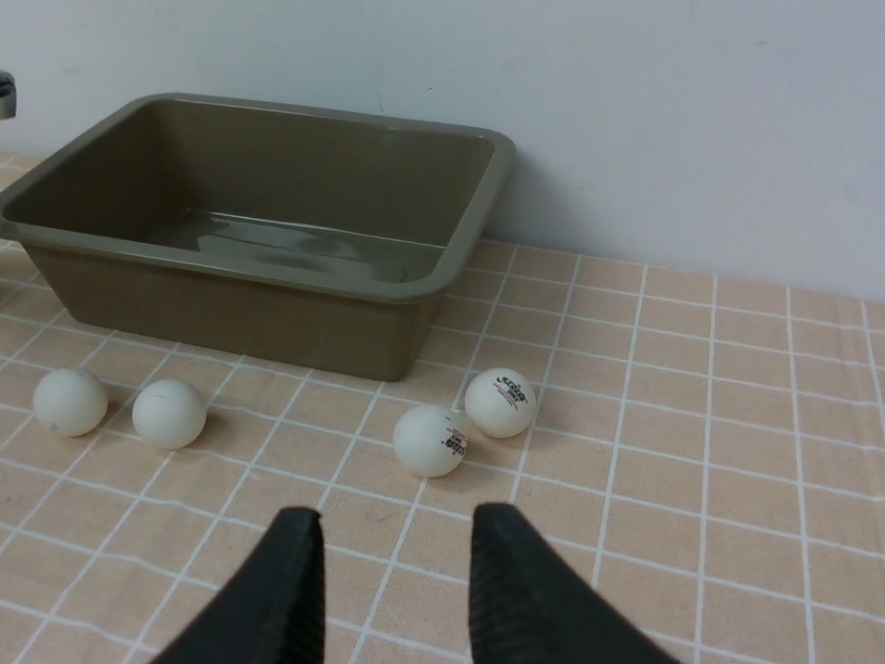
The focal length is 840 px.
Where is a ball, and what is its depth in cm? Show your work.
Location: (429, 427)
Edge pixels: (393, 441), (467, 441)
Size in the image = 467 - 393 = 74 px
Real size ≈ 3.9 cm
Depth = focal length · real size / size in the image = 840 · 3.9 / 74 = 44.3 cm
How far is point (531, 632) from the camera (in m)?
0.083
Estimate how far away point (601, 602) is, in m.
0.088
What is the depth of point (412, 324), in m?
0.484
